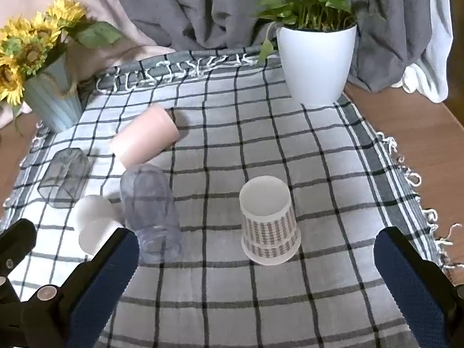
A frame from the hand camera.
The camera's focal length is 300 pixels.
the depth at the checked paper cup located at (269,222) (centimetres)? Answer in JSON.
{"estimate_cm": 28.5}
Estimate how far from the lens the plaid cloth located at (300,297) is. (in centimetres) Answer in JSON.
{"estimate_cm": 30.0}
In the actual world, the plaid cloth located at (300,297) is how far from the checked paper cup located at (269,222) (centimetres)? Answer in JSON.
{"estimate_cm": 10.2}
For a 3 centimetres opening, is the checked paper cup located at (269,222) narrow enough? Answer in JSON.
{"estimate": false}
